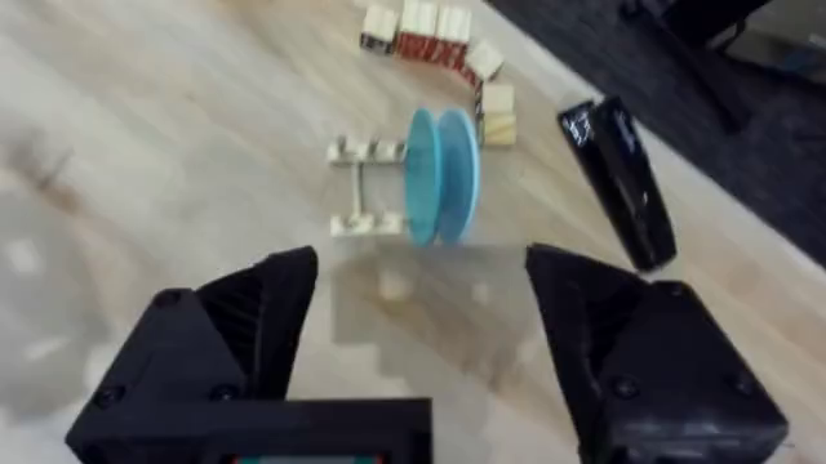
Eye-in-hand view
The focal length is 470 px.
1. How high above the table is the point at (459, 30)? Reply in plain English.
Its height is 5.9 cm.
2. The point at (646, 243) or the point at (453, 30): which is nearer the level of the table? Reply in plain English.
It's the point at (646, 243).
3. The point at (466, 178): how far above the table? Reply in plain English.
Its height is 10.5 cm.
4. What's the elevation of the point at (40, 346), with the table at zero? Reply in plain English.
It's 0.0 cm up.
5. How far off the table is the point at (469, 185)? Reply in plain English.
Its height is 10.9 cm.
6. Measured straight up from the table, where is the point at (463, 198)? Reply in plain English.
Its height is 10.0 cm.
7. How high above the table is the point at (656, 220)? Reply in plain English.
It's 4.4 cm up.
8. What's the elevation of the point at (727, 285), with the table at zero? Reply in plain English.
It's 0.0 cm up.
